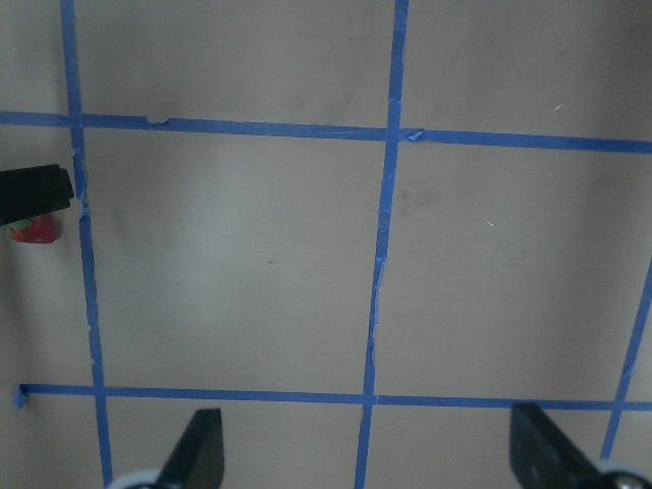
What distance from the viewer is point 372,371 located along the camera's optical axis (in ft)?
1.393

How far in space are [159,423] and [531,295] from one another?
352 millimetres

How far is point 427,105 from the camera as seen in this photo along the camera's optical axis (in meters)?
0.361

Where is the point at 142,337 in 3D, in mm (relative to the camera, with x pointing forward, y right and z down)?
(410, -161, 79)

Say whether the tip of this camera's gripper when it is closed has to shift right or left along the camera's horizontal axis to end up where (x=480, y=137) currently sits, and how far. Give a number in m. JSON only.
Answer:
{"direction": "right", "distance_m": 0.107}

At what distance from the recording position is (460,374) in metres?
0.428

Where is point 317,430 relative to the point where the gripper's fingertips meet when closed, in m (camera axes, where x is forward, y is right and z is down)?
(0.280, -0.022, 0.114)

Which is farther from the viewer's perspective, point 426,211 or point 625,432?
point 625,432

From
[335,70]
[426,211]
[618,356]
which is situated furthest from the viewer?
[618,356]

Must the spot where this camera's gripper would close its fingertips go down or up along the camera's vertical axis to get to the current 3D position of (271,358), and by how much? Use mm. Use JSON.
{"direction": "down", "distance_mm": 41}

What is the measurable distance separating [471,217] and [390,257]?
0.073 metres

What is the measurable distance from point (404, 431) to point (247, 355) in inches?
6.51

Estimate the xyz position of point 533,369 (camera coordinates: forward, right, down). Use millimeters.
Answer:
(428, 186, 112)

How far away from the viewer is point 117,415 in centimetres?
43.1

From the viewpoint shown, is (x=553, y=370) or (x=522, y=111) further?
(x=553, y=370)

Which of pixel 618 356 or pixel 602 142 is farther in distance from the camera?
pixel 618 356

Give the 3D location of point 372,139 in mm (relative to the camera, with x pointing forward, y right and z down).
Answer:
(368, 35, -83)

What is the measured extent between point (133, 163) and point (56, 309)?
14.6 centimetres

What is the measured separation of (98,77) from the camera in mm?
350

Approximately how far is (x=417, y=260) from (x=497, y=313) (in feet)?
0.288

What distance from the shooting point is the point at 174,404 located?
430 millimetres

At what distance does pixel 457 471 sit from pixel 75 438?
362mm

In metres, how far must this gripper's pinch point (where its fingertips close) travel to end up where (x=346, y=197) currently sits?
0.240

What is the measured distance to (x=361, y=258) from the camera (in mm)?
395

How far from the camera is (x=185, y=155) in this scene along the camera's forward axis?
36.8 centimetres

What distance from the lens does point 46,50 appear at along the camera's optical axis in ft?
1.129

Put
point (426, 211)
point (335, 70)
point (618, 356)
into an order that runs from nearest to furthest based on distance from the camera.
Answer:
point (335, 70)
point (426, 211)
point (618, 356)
